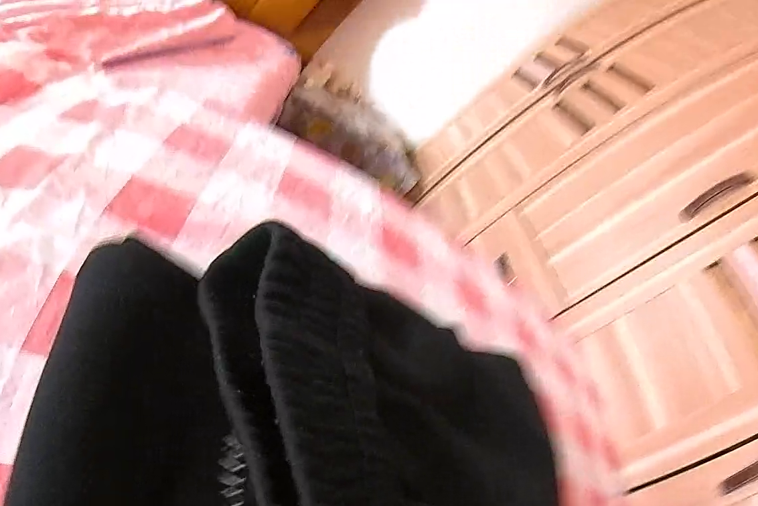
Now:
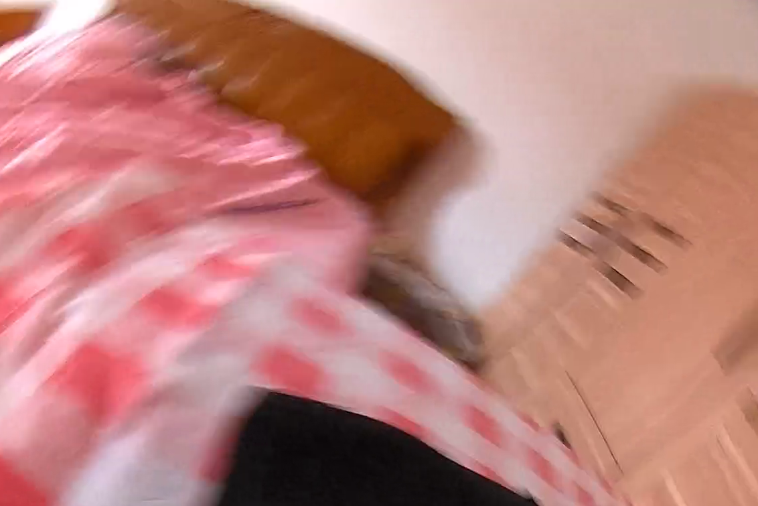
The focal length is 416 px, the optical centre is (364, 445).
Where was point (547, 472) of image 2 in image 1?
[477, 302]
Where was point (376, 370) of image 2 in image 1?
[266, 190]
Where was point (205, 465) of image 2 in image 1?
[37, 331]
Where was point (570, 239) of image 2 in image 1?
[522, 76]
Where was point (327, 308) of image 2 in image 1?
[211, 132]
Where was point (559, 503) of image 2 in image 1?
[488, 334]
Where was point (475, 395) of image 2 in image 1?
[395, 215]
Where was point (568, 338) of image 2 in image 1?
[515, 170]
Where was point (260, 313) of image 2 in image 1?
[124, 148]
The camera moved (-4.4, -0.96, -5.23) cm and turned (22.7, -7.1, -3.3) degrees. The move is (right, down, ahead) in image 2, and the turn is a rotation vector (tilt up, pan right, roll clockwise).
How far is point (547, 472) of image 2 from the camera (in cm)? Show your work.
Same point in image 1: (477, 302)
Lens distortion: too large to triangulate
Depth by eye ≈ 52.5 cm
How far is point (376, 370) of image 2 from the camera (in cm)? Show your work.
Same point in image 1: (266, 190)
Lens distortion: too large to triangulate
Depth by eye ≈ 41.3 cm
